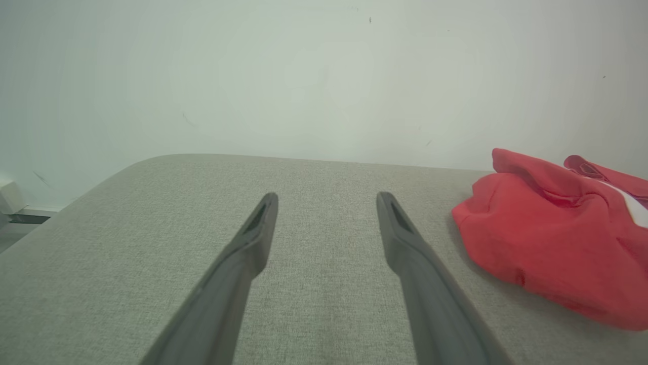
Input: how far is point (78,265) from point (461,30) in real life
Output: About 715 millimetres.
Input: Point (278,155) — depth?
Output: About 611 millimetres.
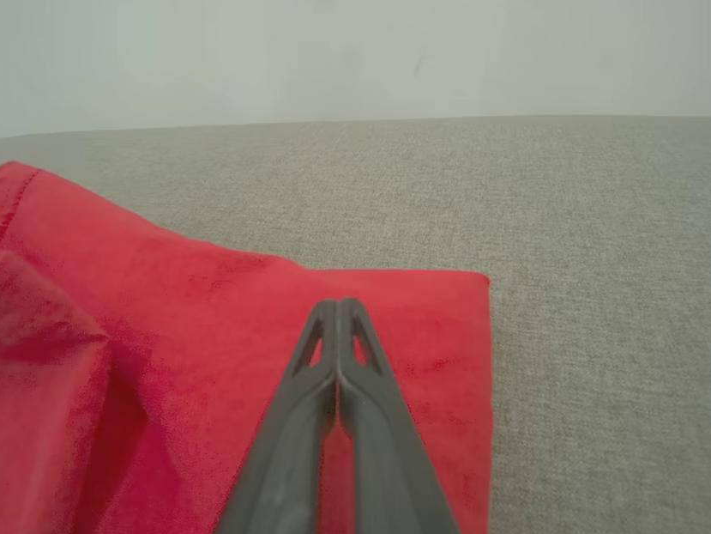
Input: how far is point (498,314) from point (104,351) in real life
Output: About 138 millimetres.
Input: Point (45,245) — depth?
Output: About 159 millimetres.
